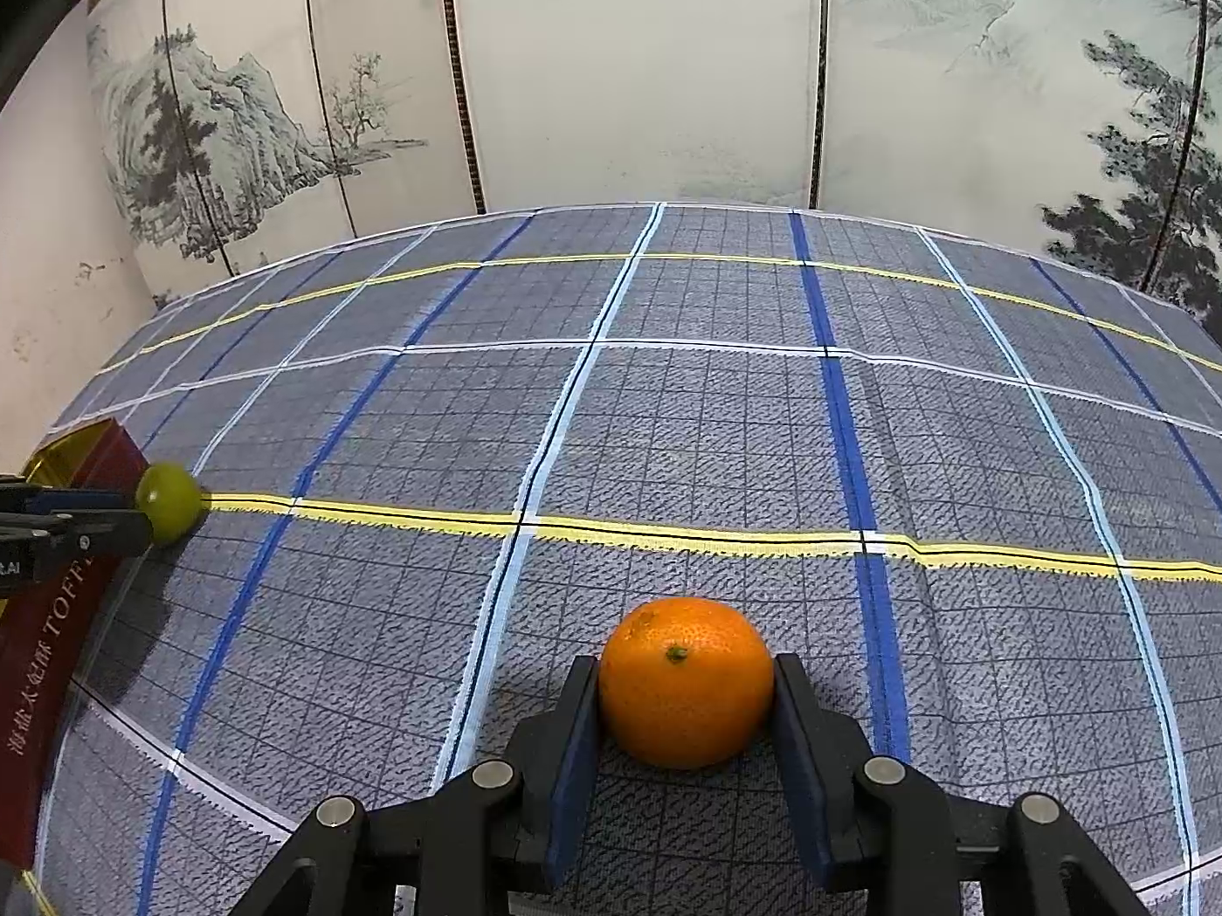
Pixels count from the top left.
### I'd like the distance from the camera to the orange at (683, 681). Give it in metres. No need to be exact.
0.10 metres

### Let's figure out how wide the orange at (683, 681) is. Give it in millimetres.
35 millimetres

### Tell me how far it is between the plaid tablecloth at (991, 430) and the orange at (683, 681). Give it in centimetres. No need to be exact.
17 centimetres

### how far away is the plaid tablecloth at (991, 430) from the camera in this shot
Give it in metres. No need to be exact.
0.19 metres

